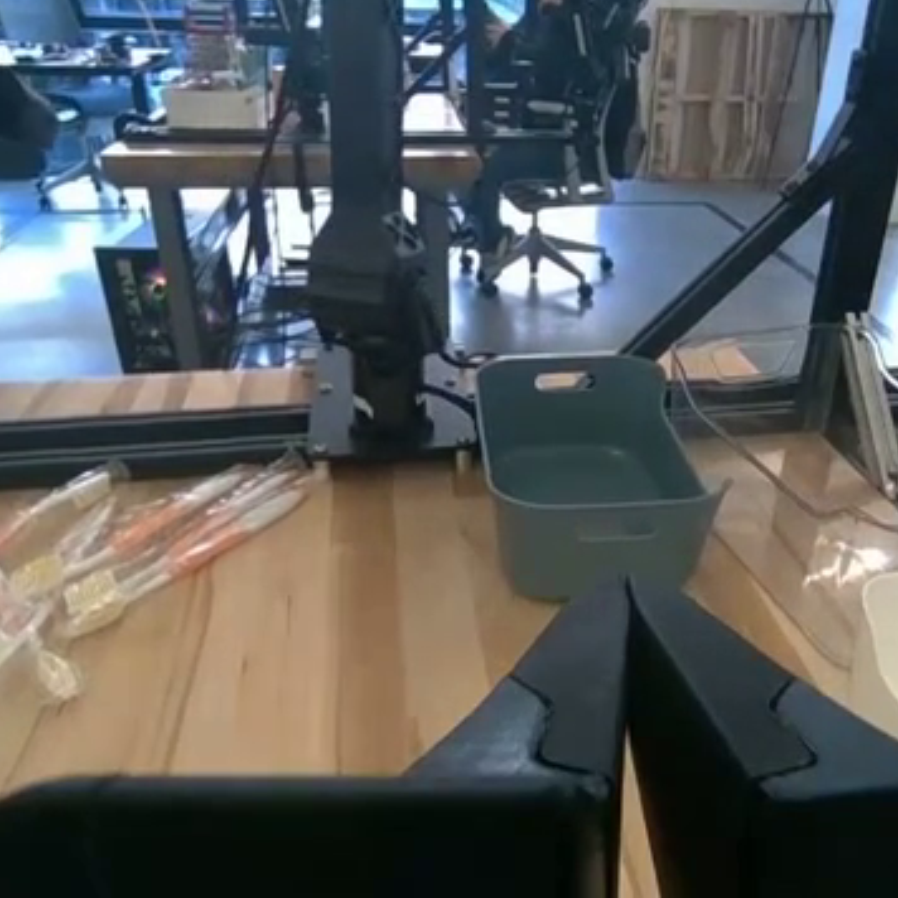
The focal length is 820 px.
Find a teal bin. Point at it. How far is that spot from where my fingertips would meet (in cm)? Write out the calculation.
Where the fingertips would meet: pixel (636, 594), depth ≈ 11.0 cm
Teal bin: pixel (596, 480), depth ≈ 61.3 cm
Forward = object depth - fingertip depth = 61.3 - 11.0 = 50.3 cm
Right of the fingertips ≈ 1.7 cm
Down from the fingertips ≈ 0.3 cm
Total distance = √(forward² + right² + down²) = √(50.3² + 1.7² + 0.3²) = 50.3 cm
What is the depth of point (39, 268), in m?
3.509
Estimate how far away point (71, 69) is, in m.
3.597
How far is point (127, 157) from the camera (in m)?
1.712
